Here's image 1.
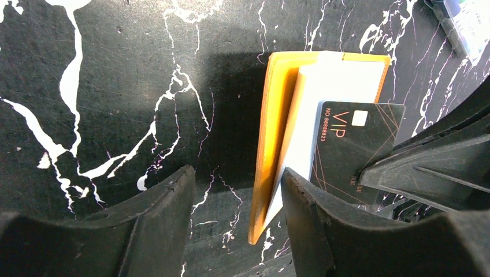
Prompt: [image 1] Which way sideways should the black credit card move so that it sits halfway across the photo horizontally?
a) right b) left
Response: b

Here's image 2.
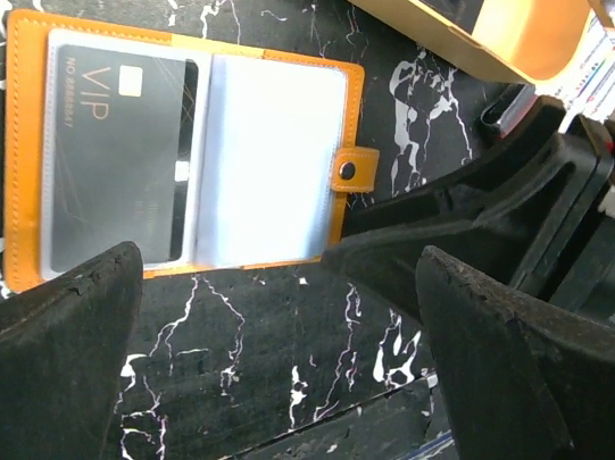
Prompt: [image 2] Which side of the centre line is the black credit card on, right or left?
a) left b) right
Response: a

